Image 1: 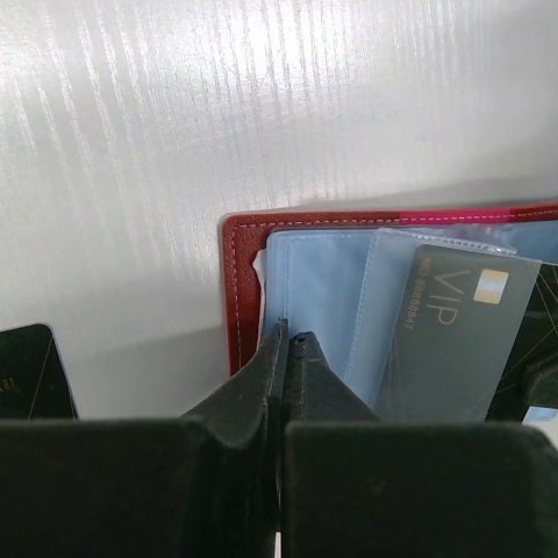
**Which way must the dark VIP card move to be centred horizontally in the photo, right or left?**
left

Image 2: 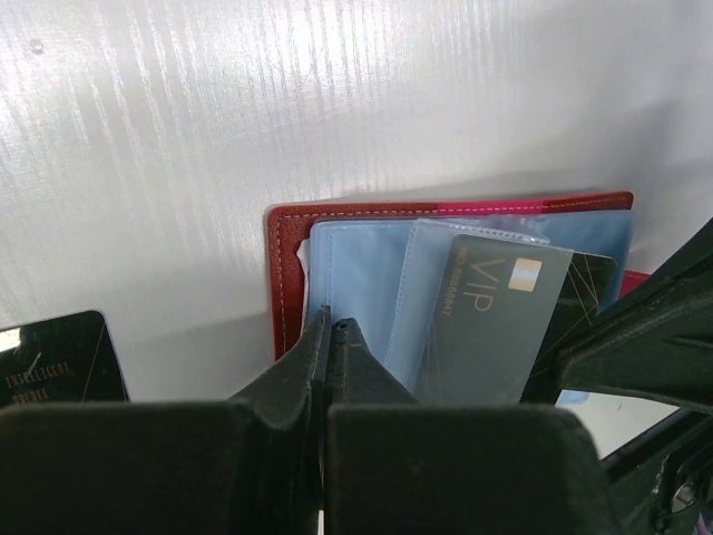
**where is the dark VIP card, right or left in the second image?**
right

